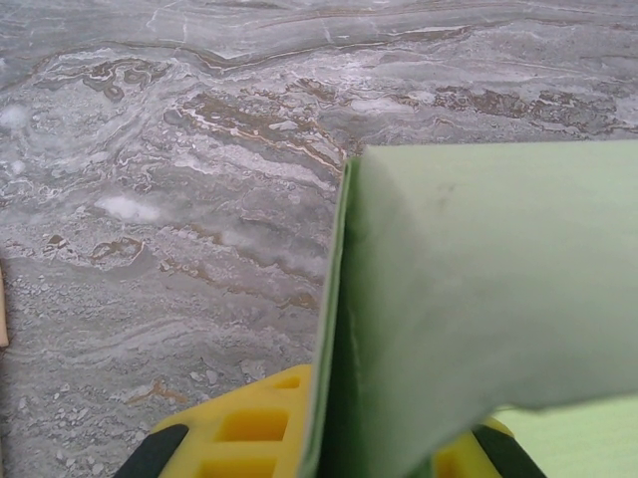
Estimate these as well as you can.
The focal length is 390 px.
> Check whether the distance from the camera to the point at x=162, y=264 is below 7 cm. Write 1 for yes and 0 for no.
0
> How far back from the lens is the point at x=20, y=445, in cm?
~12.9 cm.
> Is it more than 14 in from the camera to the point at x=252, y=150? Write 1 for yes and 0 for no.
0
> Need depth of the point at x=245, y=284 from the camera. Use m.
~0.168 m.
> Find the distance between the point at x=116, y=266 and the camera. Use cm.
~17.1 cm.
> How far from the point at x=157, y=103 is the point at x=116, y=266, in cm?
~11.9 cm.
